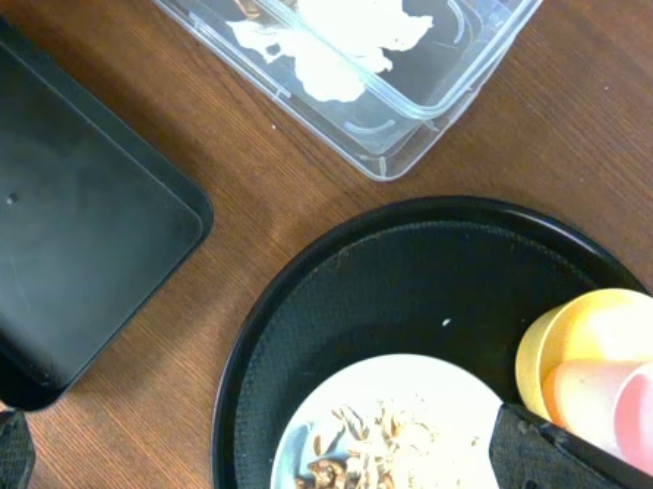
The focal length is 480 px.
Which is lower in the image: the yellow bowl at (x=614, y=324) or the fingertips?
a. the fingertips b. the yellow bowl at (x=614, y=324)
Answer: a.
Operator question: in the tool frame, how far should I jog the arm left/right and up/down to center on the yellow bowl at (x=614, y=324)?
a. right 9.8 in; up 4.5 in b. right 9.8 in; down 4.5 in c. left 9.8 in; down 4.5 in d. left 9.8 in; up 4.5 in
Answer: b.
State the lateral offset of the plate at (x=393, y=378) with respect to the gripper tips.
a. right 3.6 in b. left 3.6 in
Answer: a.
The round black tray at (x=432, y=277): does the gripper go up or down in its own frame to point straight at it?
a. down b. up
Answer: a.
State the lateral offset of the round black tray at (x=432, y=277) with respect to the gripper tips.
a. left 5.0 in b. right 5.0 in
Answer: b.
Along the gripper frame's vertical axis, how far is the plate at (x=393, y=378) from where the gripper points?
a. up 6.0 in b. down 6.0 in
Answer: b.
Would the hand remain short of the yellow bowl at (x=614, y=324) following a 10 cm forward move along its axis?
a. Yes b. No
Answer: a.
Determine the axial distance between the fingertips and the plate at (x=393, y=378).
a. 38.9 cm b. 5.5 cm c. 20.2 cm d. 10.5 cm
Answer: c.
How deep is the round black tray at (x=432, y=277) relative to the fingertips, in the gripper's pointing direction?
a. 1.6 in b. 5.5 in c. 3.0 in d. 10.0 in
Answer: d.
